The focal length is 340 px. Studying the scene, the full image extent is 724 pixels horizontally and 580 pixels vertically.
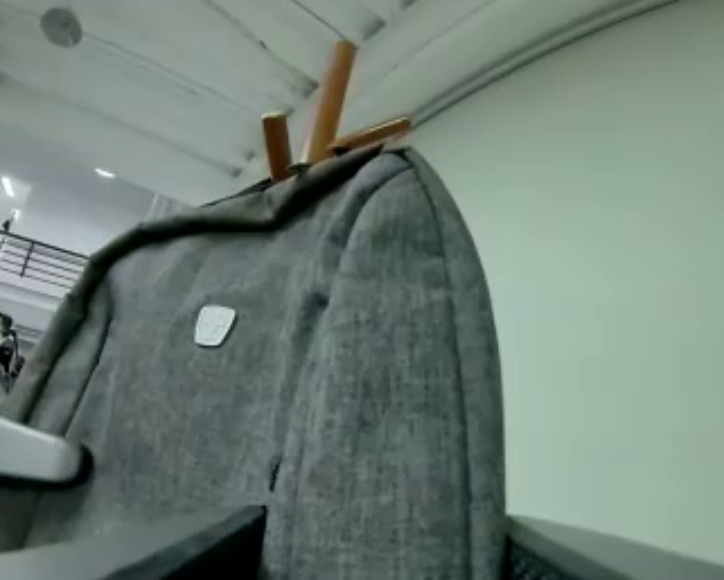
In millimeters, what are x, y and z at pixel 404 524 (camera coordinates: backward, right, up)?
(-64, 9, -52)

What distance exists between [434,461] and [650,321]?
798 mm

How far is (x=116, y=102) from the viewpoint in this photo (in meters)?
1.80

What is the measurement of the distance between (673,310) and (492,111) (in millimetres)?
940

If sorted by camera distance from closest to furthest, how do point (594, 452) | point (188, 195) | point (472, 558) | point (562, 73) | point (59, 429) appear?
point (472, 558) → point (59, 429) → point (594, 452) → point (562, 73) → point (188, 195)

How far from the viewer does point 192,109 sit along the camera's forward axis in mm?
1907

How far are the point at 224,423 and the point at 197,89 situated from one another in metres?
2.23

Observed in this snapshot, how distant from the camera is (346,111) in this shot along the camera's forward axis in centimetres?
160.7

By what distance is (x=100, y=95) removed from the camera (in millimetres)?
1733

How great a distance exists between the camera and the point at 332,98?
0.36 metres

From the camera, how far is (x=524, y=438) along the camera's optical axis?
71.5 centimetres

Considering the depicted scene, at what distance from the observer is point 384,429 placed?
76 mm

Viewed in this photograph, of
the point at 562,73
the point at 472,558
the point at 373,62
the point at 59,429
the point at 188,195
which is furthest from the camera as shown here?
the point at 188,195

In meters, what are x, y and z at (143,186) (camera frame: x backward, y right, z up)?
(-2.211, -1.544, 0.780)

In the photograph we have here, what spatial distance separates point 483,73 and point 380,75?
45.4cm

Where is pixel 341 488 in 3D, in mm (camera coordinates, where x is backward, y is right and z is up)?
(-70, -5, -46)

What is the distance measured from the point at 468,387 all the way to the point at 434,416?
0.038ft

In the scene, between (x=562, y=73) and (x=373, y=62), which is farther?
(x=373, y=62)

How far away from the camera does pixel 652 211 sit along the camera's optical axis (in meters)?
0.66

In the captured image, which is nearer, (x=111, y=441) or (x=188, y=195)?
(x=111, y=441)

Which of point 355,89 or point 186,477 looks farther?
point 355,89

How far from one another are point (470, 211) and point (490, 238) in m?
0.15

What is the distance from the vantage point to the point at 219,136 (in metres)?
2.13
